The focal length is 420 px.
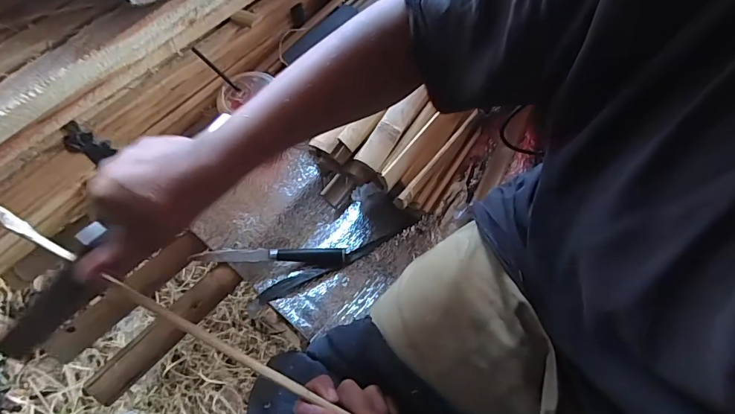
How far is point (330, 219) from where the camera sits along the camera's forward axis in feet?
2.163

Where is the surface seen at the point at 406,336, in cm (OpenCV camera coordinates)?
(3.9, 12.8, 41.9)

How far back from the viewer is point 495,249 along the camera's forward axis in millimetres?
437

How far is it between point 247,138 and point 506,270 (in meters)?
0.277

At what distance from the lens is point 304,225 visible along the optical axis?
0.653 m

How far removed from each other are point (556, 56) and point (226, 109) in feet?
1.521

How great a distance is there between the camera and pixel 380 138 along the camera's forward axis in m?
0.535

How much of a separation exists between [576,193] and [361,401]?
0.838 ft

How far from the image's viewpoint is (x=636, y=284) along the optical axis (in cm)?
26.0

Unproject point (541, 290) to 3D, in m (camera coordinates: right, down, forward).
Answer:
(0.163, 0.078, 0.394)

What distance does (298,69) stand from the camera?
1.231ft

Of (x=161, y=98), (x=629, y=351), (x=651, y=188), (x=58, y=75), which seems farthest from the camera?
(x=161, y=98)

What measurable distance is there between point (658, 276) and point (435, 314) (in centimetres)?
21.3

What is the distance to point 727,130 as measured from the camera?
0.651 feet

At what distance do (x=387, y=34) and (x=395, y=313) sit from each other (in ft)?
0.904

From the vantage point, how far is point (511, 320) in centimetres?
39.2

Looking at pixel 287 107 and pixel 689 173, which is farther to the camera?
pixel 287 107

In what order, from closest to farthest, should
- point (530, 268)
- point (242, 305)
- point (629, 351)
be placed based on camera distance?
point (629, 351)
point (530, 268)
point (242, 305)

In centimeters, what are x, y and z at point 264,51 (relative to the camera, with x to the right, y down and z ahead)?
(-17.6, -26.5, 71.9)

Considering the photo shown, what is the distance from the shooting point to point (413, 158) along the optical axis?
55.5 cm

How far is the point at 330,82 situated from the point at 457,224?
0.286 m

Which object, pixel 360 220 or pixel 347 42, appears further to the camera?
pixel 360 220

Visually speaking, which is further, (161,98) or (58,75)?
(161,98)
